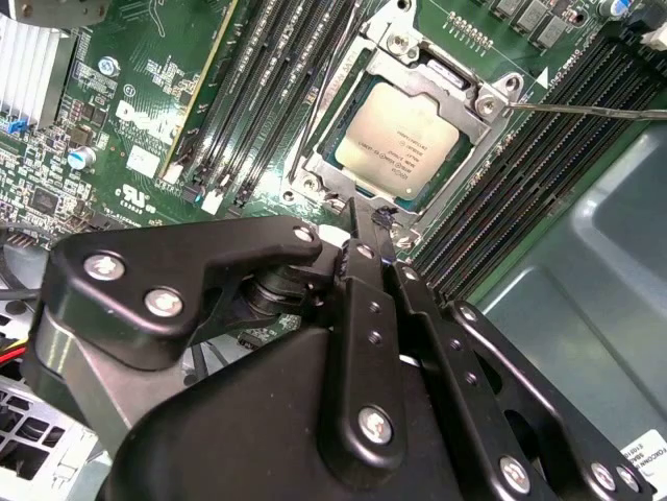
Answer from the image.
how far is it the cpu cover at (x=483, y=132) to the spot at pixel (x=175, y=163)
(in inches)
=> 5.2 in
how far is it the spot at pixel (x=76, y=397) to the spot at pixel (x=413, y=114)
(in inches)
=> 6.0 in
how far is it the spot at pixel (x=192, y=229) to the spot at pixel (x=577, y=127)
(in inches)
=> 6.7 in
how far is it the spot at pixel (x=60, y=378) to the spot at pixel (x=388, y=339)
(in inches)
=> 2.4 in
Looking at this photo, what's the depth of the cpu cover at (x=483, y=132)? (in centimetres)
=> 17.5 cm
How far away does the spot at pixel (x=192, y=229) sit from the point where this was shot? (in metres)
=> 0.089 m
